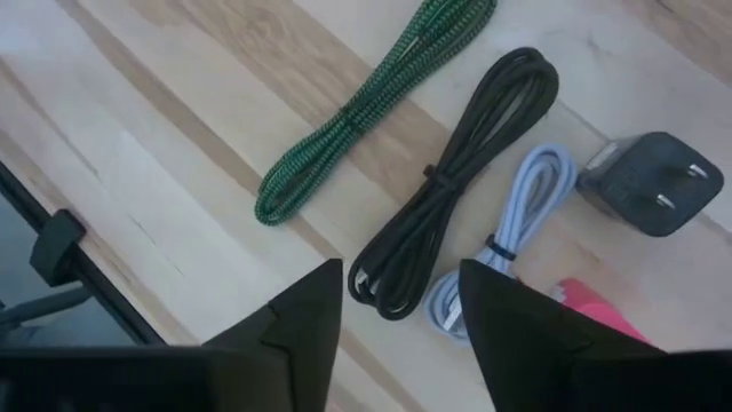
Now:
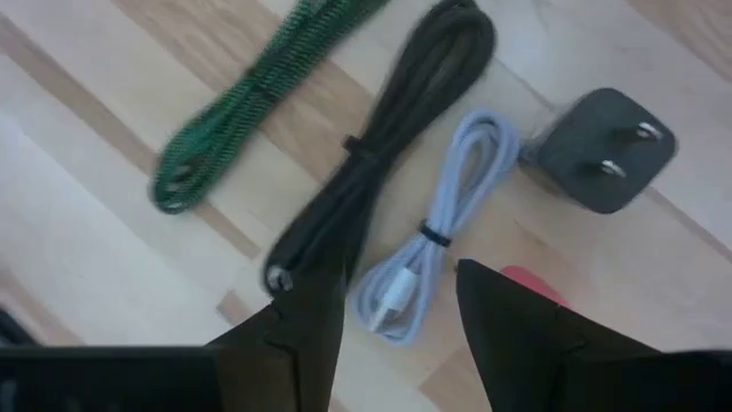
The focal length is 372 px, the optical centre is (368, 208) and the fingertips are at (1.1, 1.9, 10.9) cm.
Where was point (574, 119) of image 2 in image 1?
[630, 157]
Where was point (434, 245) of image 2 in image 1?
[501, 259]
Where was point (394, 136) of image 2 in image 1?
[468, 166]
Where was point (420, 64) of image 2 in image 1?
[491, 107]
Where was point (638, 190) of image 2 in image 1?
[687, 219]
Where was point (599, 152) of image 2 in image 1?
[652, 187]
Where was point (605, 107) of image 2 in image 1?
[658, 147]
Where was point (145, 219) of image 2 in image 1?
[246, 228]
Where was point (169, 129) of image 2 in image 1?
[271, 155]
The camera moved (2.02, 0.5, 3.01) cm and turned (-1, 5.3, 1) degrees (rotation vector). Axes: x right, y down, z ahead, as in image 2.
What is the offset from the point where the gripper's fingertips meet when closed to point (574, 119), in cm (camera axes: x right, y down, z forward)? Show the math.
In image 1: (630, 157)
Lens distortion: small
Without the rotation = (630, 157) rotated by (1, -5.3, -1) degrees = (581, 149)
Disparity in y = 149 - 119 = 30 px
Pixels from centre = 149 - 208 = -59 px
Depth = (focal length * move down - pixels from centre * move ahead) / disparity = (372 * 0.5 - (-59) * 3.01) / 30 = (186 - (-177.59)) / 30 = 363.59 / 30 = 12.1 cm
Right of the camera = (x - centre x) * depth / focal length = (574 - 368) * 12.1 / 372 = 6.7 cm
Down from the camera = (y - centre y) * depth / focal length = (119 - 208) * 12.1 / 372 = -2.9 cm
From the fingertips = (right, down, depth) - fingertips = (6.7, -2.9, 12.1) - (1.1, 1.9, 10.9) = (5.6, -4.8, 1.2) cm
If I closed now, would that point be between the fingertips? no
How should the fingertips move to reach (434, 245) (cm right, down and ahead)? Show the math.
In image 1: (501, 259)
Lens distortion: small
Without the rotation = (501, 259) rotated by (1, -5.3, -1) degrees = (464, 249)
Disparity in x = 464 - 434 = 30 px
Pixels from centre = 464 - 368 = 96 px
Depth = (focal length * move right - pixels from centre * move ahead) / disparity = (372 * 2.02 - 96 * 3.01) / 30 = (751.44 - 288.96) / 30 = 462.48 / 30 = 15.4 cm
Right of the camera = (x - centre x) * depth / focal length = (434 - 368) * 15.4 / 372 = 2.7 cm
Down from the camera = (y - centre y) * depth / focal length = (245 - 208) * 15.4 / 372 = 1.5 cm
From the fingertips = (right, down, depth) - fingertips = (2.7, 1.5, 15.4) - (1.1, 1.9, 10.9) = (1.6, -0.4, 4.5) cm
If I closed now, would that point be between the fingertips? no
